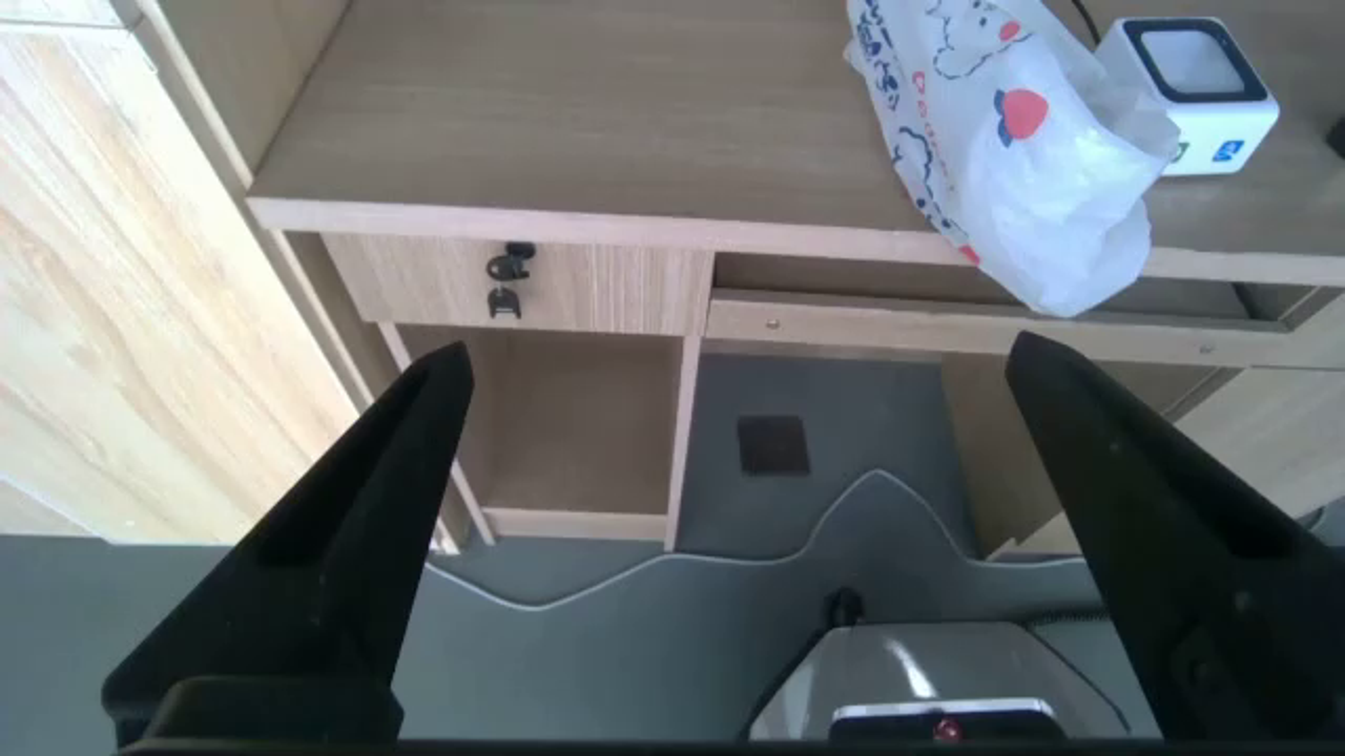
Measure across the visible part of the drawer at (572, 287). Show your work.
True size ≈ 27.1 cm
Opposite edges: (343, 277), (707, 293)
Size in pixels = √((707 - 343)² + (293 - 277)²) = 364 px
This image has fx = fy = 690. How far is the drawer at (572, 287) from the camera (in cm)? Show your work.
Depth = focal length · true size / size in pixels = 690 · 27.1 / 364 = 51.4 cm
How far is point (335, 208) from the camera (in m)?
0.44
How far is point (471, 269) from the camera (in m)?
0.49
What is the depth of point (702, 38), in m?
0.57
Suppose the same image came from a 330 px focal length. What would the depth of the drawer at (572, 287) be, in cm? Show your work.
Depth = focal length · true size / size in pixels = 330 · 27.1 / 364 = 24.6 cm
